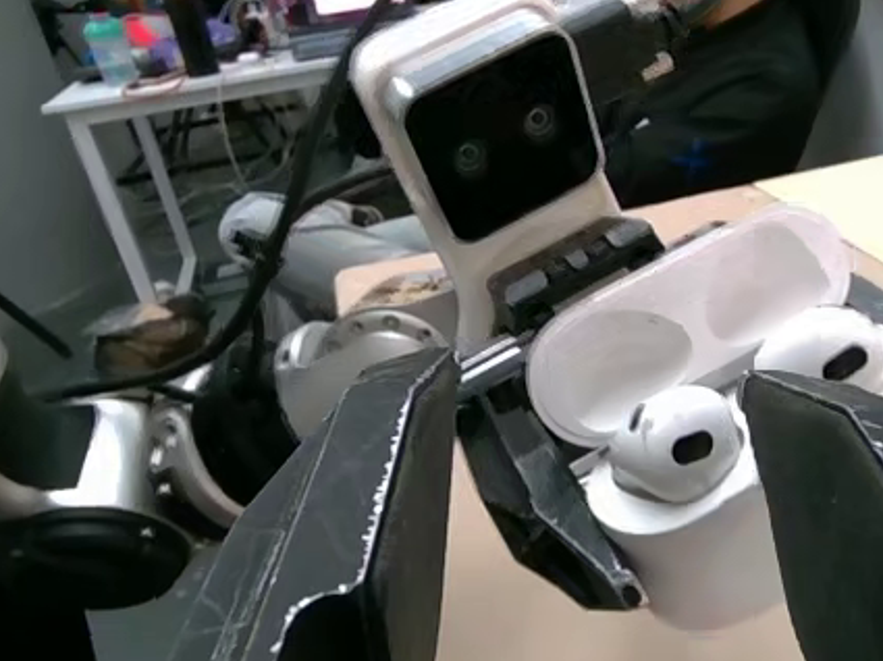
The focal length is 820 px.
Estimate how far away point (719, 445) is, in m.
0.12
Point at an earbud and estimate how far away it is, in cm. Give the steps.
Location: (676, 450)
Endpoints: (650, 400), (698, 497)
Apparent span = √((698 - 650)² + (497 - 400)²) = 108 px
Real span ≈ 1.6 cm
Distance = focal length × real span / apparent span = 820 × 1.6 / 108 = 12.1 cm
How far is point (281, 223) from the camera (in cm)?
25.6
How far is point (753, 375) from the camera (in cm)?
10.2
